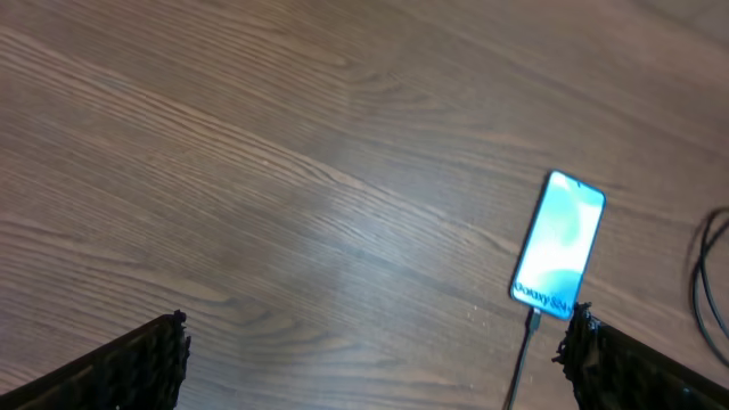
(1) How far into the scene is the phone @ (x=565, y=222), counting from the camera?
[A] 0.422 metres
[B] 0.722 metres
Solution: [A] 0.422 metres
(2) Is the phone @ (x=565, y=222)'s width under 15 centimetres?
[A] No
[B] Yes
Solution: [B] Yes
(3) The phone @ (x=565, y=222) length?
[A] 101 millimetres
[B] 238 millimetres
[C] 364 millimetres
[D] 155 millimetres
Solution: [D] 155 millimetres
